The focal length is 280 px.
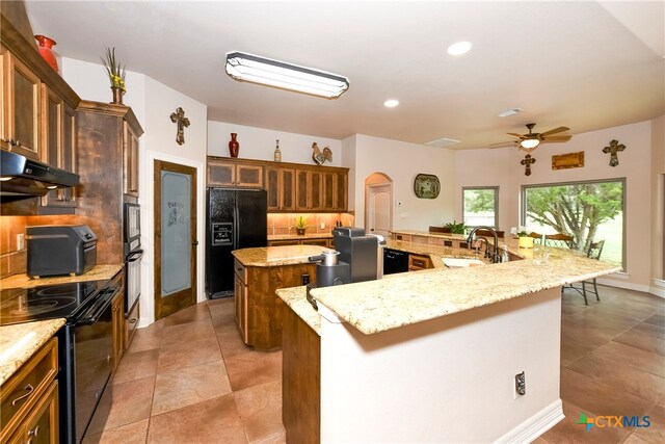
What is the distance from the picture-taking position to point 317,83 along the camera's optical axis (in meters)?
2.97

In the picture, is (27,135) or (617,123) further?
(617,123)

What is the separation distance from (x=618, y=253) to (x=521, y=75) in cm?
432

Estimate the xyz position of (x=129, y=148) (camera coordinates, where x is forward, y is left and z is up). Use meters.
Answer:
(2.63, 1.93, 0.70)

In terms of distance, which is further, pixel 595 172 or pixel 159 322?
pixel 595 172

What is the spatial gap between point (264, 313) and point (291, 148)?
3746 millimetres

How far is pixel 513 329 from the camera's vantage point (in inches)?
58.8

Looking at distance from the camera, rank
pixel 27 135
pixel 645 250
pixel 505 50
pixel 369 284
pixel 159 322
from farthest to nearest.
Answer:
pixel 645 250 → pixel 159 322 → pixel 505 50 → pixel 27 135 → pixel 369 284

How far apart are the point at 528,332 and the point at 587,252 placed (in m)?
4.79

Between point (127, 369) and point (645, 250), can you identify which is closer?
point (127, 369)

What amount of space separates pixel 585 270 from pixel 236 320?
10.1 ft

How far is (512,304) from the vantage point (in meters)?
1.48

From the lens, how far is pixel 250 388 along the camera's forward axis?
6.96ft

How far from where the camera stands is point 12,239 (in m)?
2.01

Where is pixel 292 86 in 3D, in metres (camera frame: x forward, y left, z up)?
(2.93, 0.42, 1.43)

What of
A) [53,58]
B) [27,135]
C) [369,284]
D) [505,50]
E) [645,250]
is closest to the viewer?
[369,284]

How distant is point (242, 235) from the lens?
4309 mm

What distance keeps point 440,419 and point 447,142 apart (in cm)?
578

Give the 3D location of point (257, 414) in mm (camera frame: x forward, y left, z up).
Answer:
(1859, 505, -1289)

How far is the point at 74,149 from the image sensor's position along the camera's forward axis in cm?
231

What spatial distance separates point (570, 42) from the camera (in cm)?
244

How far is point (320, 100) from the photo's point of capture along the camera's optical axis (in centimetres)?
385

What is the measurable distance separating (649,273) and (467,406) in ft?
18.7
